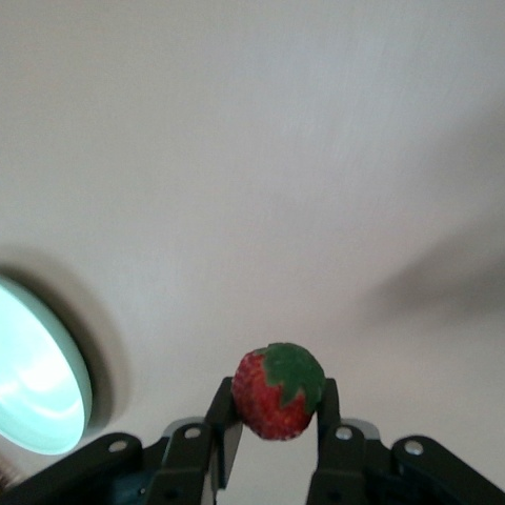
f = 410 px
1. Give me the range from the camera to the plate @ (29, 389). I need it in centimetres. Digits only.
39.0
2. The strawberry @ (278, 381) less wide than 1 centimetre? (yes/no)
No.
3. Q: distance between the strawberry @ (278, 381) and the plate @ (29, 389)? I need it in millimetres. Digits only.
372
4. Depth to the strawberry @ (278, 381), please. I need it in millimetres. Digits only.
138
